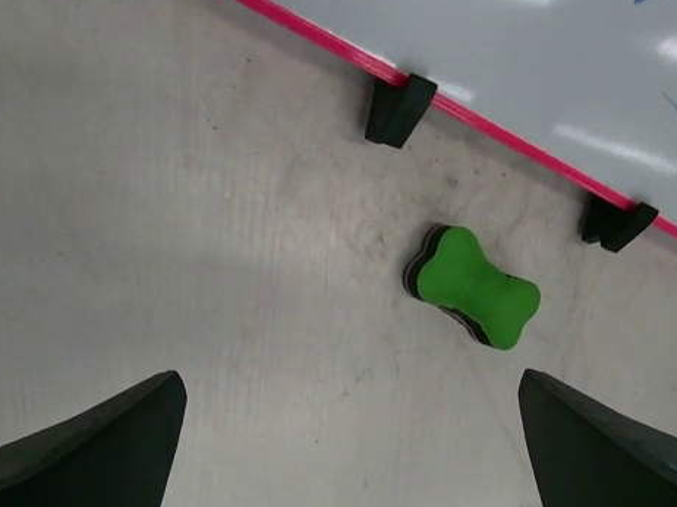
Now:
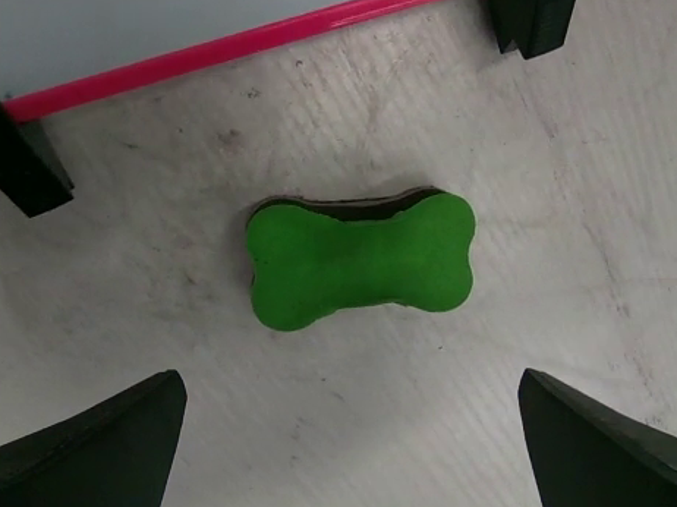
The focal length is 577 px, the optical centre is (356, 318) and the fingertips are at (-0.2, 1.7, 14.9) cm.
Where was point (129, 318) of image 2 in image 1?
[336, 233]
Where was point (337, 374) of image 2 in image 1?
[407, 353]
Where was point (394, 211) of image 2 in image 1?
[509, 276]
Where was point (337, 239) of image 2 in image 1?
[480, 269]
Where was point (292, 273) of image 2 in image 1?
[451, 269]
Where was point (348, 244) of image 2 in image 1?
[483, 275]
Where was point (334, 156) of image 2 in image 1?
[488, 230]
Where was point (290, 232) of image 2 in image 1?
[465, 248]
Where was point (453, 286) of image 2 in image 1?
[508, 338]
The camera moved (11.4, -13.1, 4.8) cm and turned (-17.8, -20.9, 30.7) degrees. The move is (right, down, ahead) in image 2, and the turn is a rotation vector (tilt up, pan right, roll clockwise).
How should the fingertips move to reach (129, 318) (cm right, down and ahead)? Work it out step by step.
In image 1: (336, 233)
Lens distortion: small
With the camera's turn undone = (336, 233) rotated by (17.8, 20.9, -30.7) degrees = (452, 0)
Disparity in x = 452 - 129 = 323 px
Pixels from centre = 452 - 356 = 96 px
Depth = (focal length · move right - pixels from centre · move ahead) / disparity = (577 · 11.4 - 96 · 4.8) / 323 = (6577.8 - 460.8) / 323 = 6117 / 323 = 18.9 cm
Right of the camera = (x - centre x) · depth / focal length = (129 - 356) · 18.9 / 577 = -7.4 cm
Down from the camera = (y - centre y) · depth / focal length = (318 - 318) · 18.9 / 577 = 0.0 cm
From the fingertips = (right, down, depth) - fingertips = (-7.4, 0.0, 18.9) - (-0.2, 1.7, 14.9) = (-7.2, -1.7, 4.0) cm
Between the fingers? no
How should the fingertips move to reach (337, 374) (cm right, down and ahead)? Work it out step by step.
In image 1: (407, 353)
Lens distortion: small
With the camera's turn undone = (407, 353) rotated by (17.8, 20.9, -30.7) degrees = (595, 73)
Disparity in y = 73 - 374 = -301 px
Pixels from centre = 73 - 318 = -245 px
Depth = (focal length · move down - pixels from centre · move ahead) / disparity = (577 · (-13.1) - (-245) · 4.8) / (-301) = (-7558.7 - (-1176)) / (-301) = -6382.7 / (-301) = 21.2 cm
Right of the camera = (x - centre x) · depth / focal length = (337 - 356) · 21.2 / 577 = -0.7 cm
Down from the camera = (y - centre y) · depth / focal length = (374 - 318) · 21.2 / 577 = 2.1 cm
From the fingertips = (right, down, depth) - fingertips = (-0.7, 2.1, 21.2) - (-0.2, 1.7, 14.9) = (-0.5, 0.4, 6.3) cm
Between the fingers? no
